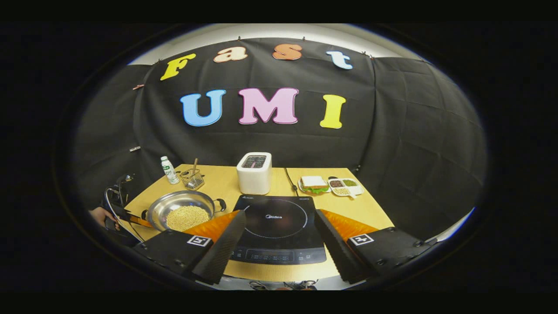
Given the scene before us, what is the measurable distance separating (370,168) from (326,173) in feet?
1.554

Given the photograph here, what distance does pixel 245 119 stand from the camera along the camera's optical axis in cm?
73.9

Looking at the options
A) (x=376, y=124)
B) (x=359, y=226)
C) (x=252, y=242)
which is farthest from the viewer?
(x=376, y=124)

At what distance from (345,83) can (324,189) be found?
78.7 centimetres

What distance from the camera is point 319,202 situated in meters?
0.477

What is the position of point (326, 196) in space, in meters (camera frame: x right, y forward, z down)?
(0.195, 0.508, 0.135)

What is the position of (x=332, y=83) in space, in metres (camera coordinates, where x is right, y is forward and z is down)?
(0.339, 0.607, -0.602)

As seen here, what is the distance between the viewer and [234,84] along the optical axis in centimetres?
60.3

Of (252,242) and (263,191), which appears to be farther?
(263,191)

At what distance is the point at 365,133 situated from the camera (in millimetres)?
787

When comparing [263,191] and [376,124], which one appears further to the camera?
[376,124]

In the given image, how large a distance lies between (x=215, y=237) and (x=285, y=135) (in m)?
0.786

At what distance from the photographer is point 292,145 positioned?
2.758 feet

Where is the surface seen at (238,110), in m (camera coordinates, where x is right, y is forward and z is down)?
(-0.251, 0.705, -0.394)

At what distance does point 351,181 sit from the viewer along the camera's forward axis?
591mm

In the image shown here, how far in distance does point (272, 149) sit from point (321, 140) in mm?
329

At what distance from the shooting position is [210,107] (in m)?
0.673

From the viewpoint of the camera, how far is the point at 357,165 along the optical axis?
93.5 centimetres

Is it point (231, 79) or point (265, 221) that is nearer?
point (265, 221)

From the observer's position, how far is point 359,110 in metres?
0.694

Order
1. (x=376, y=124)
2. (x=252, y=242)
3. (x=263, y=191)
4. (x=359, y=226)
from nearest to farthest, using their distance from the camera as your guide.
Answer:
(x=359, y=226) < (x=252, y=242) < (x=263, y=191) < (x=376, y=124)

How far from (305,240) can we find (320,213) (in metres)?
0.226

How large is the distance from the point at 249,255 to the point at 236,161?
0.750 meters
